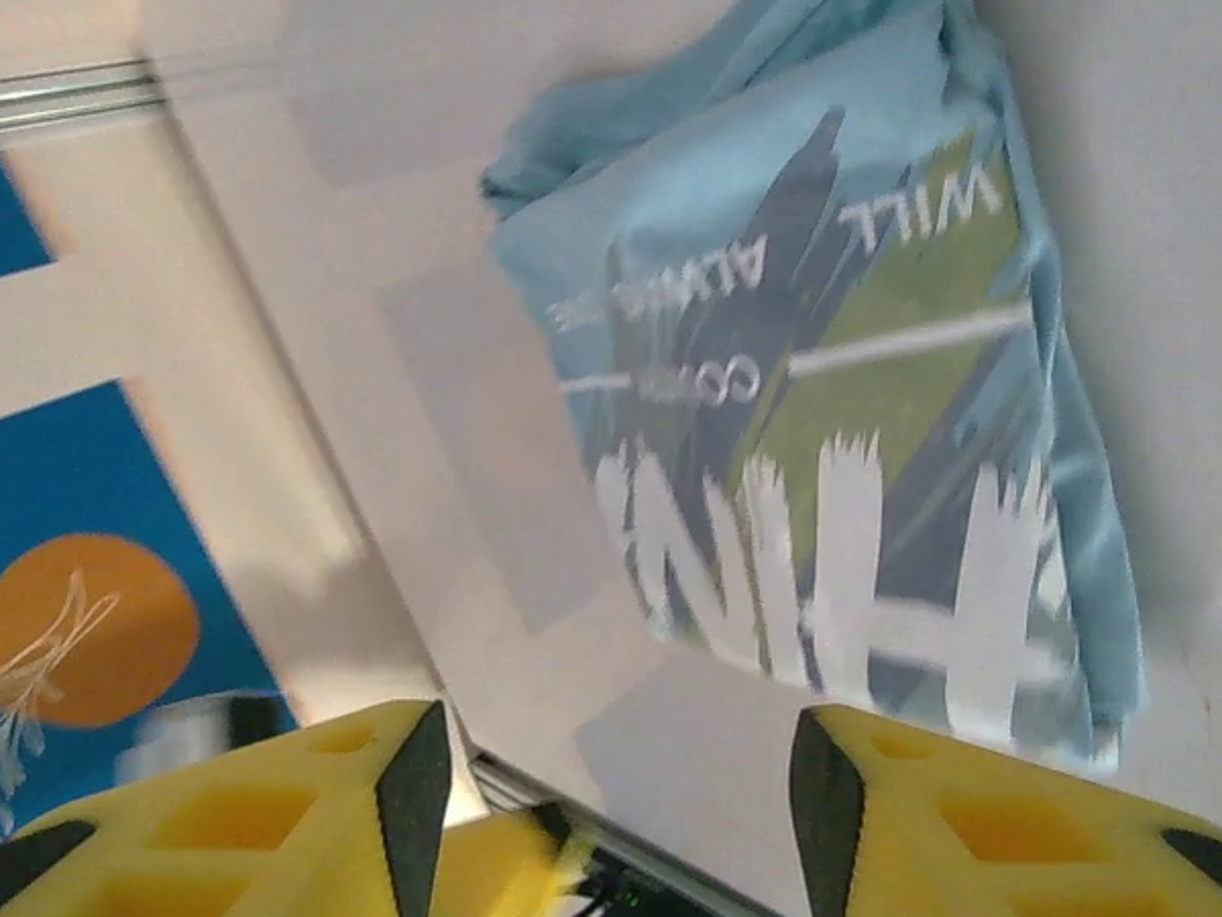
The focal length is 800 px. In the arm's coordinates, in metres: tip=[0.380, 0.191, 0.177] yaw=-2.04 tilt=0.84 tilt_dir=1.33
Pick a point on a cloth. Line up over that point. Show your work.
Cloth: pixel (772, 243)
Going straight down, the gripper lands at: (1146, 316)
Error right in the picture ~ -0.086 m
Error up in the picture ~ -0.001 m
Picture right, in the arm's axes = (cos(yaw), sin(yaw)) = (cos(-2.04), sin(-2.04)) = (-0.452, -0.892)
Picture up, in the arm's axes = (-sin(yaw), cos(yaw)) = (0.892, -0.452)
Move = error right * picture right + error up * picture up = -0.086 * (-0.452, -0.892) + (-0.001) * (0.892, -0.452) = (0.038, 0.077) m
Target = tip + move = (0.380, 0.191) + (0.038, 0.077) = (0.418, 0.268) m
Length of the move = sqrt(0.038**2 + 0.077**2) = 0.086 m
Lined up before the move (within 0.02 m)? 0.086 >= 0.02, so no
